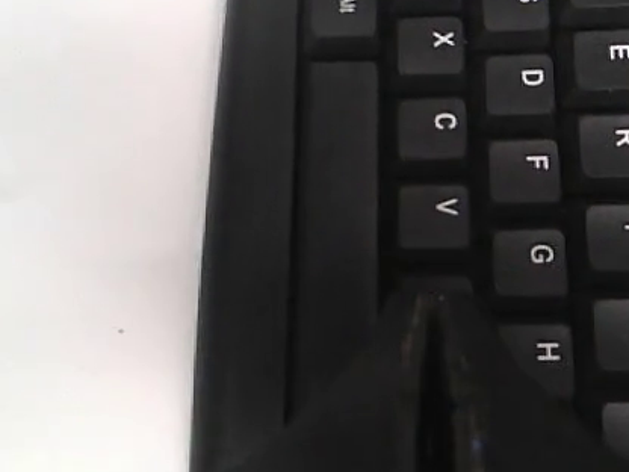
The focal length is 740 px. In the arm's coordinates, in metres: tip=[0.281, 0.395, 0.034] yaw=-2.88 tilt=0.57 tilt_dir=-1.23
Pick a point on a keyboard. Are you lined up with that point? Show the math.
Keyboard: at (528, 73)
Where the gripper would land: (433, 378)
Offset right in the picture ~ 0.019 m
Offset up in the picture ~ 0.064 m
Picture right, in the arm's axes = (cos(yaw), sin(yaw)) = (cos(-2.88), sin(-2.88)) = (-0.966, -0.259)
Picture up, in the arm's axes = (-sin(yaw), cos(yaw)) = (0.259, -0.966)
Move = offset right * picture right + offset up * picture up = 0.019 * (-0.966, -0.259) + 0.064 * (0.259, -0.966) = (-0.002, -0.067) m
New position = tip + move = (0.281, 0.395) + (-0.002, -0.067) = (0.279, 0.328) m
Distance to move = sqrt((-0.002)**2 + (-0.067)**2) = 0.067 m
Lined up (within 0.02 m)? 0.067 >= 0.02, so no
